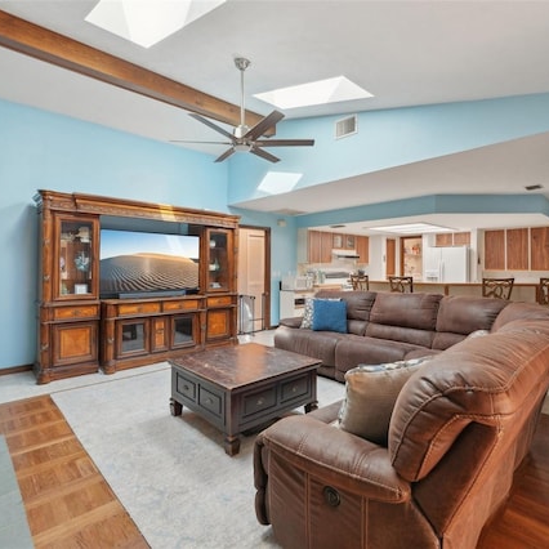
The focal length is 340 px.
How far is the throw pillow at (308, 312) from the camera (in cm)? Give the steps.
Endpoints: (309, 298), (305, 329)
Actual size ≈ 40.4 cm
Apparent size = √((309 - 305)² + (329 - 298)²) = 31 px
Depth = focal length · actual size / apparent size = 340 · 40.4 / 31 = 443.1 cm
